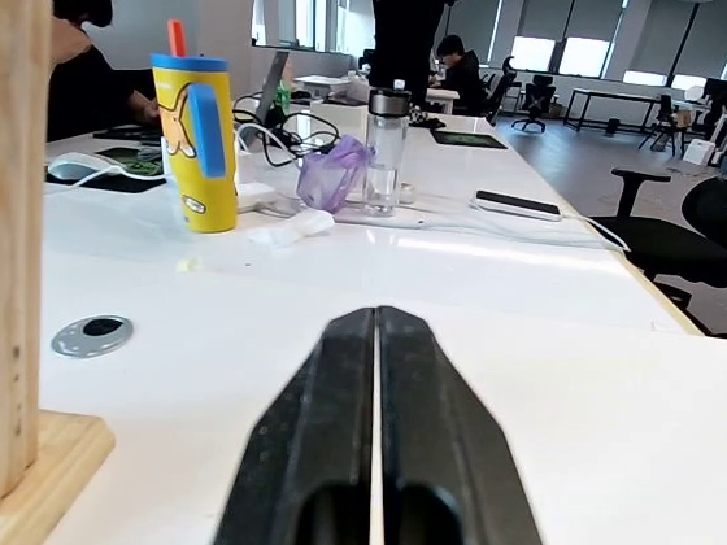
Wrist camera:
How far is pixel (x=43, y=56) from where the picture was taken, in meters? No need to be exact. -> That's 0.14 meters.
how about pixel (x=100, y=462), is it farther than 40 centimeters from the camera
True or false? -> False.
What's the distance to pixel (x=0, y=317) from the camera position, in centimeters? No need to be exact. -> Looks like 15 centimeters.
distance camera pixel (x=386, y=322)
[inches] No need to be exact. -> Looks like 3 inches.
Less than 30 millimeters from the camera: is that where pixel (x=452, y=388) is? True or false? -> False.
